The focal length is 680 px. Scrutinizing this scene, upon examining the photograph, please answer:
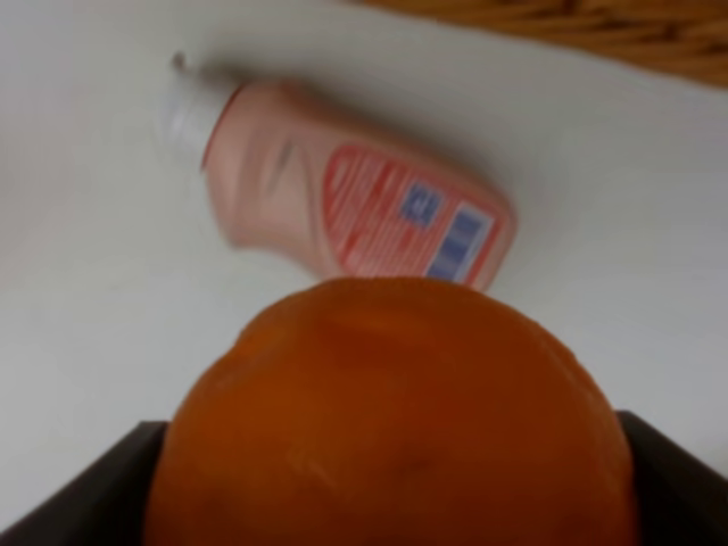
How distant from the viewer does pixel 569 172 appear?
240mm

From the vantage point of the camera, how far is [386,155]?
0.22 meters

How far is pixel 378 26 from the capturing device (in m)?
0.23

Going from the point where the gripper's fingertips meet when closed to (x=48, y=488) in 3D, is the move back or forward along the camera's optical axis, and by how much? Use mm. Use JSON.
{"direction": "back", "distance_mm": 26}

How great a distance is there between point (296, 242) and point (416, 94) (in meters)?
0.07

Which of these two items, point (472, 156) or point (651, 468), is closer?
point (651, 468)

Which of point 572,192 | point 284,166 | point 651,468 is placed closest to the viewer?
point 651,468

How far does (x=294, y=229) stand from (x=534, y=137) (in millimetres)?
90

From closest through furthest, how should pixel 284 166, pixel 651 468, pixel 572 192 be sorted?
pixel 651 468, pixel 284 166, pixel 572 192

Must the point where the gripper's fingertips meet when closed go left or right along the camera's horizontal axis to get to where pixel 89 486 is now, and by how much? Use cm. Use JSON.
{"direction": "left", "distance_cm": 4.4}

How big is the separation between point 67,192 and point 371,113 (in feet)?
0.36

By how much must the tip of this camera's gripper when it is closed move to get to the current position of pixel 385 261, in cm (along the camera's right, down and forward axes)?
(0.3, -3.6, 9.6)

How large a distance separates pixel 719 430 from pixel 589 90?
136mm

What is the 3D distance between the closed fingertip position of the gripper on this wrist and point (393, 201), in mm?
109

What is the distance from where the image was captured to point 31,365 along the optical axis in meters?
0.25

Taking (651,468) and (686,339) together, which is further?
(686,339)

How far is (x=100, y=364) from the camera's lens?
0.830 ft

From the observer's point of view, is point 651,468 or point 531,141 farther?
point 531,141

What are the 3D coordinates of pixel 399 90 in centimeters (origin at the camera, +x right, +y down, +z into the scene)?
(1.3, -6.4, 23.4)

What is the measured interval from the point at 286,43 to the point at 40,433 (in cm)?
16.8

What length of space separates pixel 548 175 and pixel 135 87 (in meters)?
0.14

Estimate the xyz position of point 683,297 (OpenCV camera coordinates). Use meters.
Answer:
(0.116, 0.007, 0.249)

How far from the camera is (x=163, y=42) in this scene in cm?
23.0

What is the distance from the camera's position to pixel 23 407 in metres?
0.26

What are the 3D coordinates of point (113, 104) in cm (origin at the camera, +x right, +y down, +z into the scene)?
(-8.4, -5.9, 23.4)

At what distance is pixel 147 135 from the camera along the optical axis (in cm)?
23.6

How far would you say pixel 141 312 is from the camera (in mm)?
249
